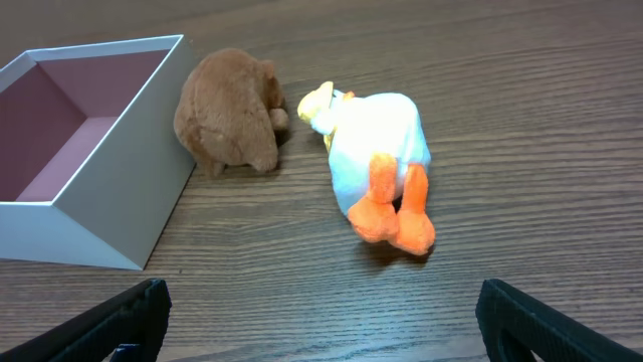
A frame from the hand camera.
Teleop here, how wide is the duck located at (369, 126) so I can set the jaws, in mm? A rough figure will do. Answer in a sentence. The real-world width of the duck located at (369, 126) is close to 71 millimeters.
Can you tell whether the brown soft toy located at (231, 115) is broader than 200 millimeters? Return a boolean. False
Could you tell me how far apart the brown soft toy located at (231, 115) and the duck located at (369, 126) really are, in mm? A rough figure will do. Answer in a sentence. From the brown soft toy located at (231, 115) to the duck located at (369, 126) it is 113 millimeters.
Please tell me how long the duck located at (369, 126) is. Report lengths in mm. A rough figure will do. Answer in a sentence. Lengthwise, the duck located at (369, 126) comes in at around 128 millimeters.
